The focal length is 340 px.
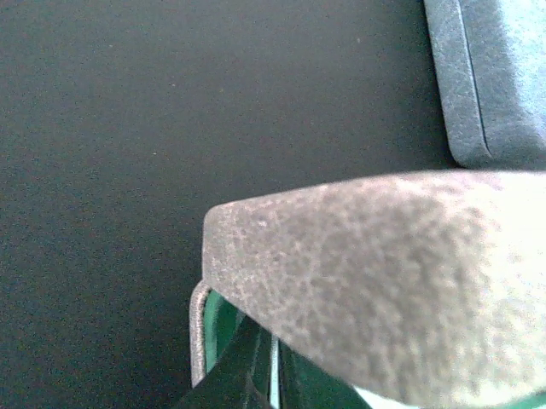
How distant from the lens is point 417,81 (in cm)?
14.9

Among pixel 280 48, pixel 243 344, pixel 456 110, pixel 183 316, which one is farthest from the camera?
pixel 456 110

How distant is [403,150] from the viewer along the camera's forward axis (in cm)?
13.7

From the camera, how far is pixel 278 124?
11.5 cm

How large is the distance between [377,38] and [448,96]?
4.0cm

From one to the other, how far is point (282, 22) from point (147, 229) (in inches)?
3.57

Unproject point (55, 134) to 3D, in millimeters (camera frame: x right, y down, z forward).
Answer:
(-57, -19, 87)

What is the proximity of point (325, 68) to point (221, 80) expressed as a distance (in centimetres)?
4.4

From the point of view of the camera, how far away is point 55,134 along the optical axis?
3.42 inches

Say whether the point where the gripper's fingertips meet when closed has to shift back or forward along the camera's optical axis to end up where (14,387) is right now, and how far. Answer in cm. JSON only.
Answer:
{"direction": "back", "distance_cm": 2.1}

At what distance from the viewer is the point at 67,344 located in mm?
80

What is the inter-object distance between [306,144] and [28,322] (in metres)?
0.09

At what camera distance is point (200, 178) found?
101 millimetres

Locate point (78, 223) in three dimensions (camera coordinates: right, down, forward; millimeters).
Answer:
(-50, 4, 85)

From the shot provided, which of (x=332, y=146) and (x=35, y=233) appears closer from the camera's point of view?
(x=35, y=233)

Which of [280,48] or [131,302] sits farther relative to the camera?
[280,48]

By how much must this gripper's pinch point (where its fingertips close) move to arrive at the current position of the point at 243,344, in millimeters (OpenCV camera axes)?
(-7, -5, -27)

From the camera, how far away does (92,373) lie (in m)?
0.08

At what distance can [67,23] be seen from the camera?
0.09 meters

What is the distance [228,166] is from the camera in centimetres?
10.5

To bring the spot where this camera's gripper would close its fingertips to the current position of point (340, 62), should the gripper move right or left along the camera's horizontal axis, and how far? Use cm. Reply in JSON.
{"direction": "right", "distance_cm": 2.6}

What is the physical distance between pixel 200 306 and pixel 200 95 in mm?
64

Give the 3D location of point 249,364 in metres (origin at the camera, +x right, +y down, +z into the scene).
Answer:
(-0.005, 0.030, 0.064)

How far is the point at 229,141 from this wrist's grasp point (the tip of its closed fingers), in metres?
0.06

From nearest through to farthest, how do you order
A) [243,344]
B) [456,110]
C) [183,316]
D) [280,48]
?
[243,344], [183,316], [280,48], [456,110]

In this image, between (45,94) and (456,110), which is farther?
(456,110)
